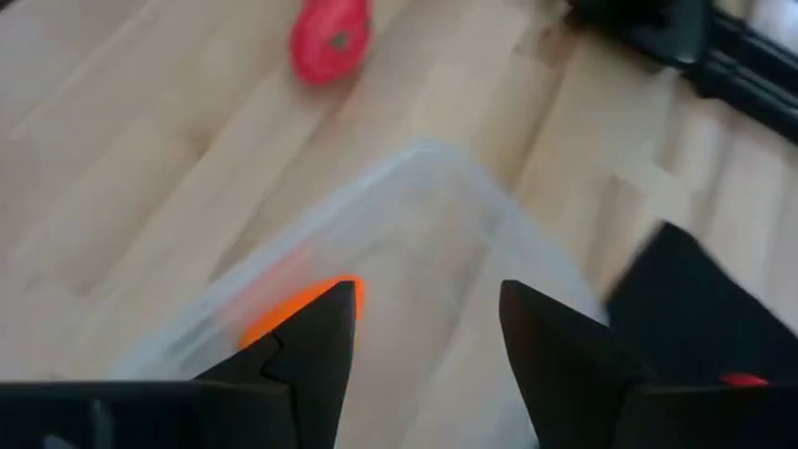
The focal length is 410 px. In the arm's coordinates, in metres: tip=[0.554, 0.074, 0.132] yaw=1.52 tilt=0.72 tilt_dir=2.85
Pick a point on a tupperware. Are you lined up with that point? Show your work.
Tupperware: pixel (412, 237)
Going straight down, the gripper lands at: (366, 334)
Offset right in the image ≈ 0.027 m
Offset up in the image ≈ 0.059 m
Image right, in the arm's axes = (cos(yaw), sin(yaw)) = (cos(1.52), sin(1.52)) = (0.051, 0.999)
Image up, in the arm's axes = (-sin(yaw), cos(yaw)) = (-0.999, 0.051)
Move = offset right × image right + offset up × image up = 0.027 × (0.051, 0.999) + 0.059 × (-0.999, 0.051) = (-0.058, 0.030) m
Goal = tip + move = (0.554, 0.074) + (-0.058, 0.030) = (0.496, 0.104) m
Length of the move = √((-0.058)² + 0.030²) = 0.065 m
Lined up (within 0.02 m)? 0.065 ≥ 0.02, so no
